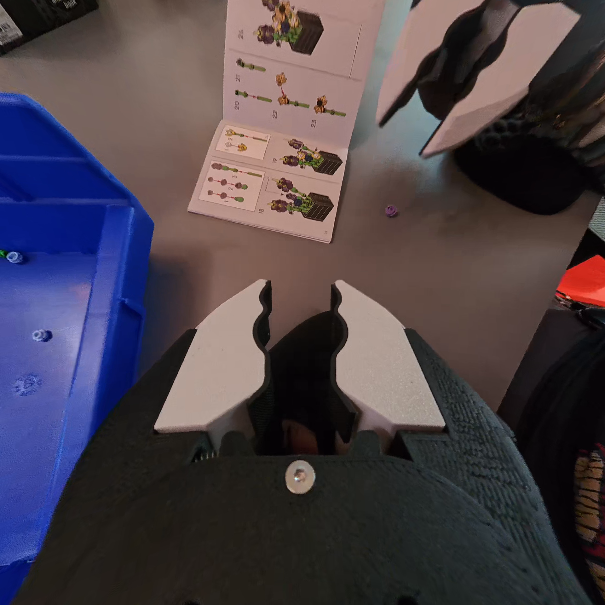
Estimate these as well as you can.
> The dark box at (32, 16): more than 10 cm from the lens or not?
yes
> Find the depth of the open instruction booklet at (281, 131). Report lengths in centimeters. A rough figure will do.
24
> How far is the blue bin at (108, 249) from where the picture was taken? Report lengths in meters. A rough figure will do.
0.14
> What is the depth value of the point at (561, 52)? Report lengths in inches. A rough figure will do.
5
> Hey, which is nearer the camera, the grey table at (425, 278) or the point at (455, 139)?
point at (455, 139)
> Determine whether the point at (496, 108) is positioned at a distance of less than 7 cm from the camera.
no
